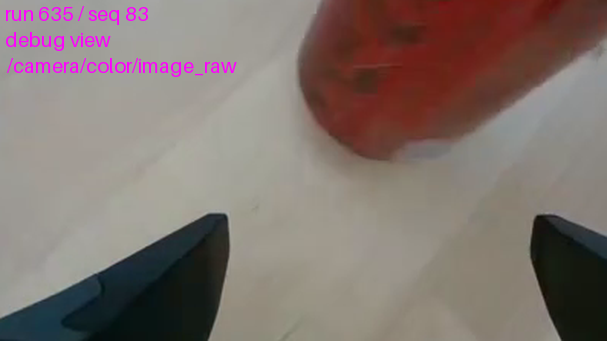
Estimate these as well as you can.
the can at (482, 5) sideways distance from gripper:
0.02 m right
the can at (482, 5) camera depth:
0.10 m
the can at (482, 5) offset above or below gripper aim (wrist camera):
0.05 m up
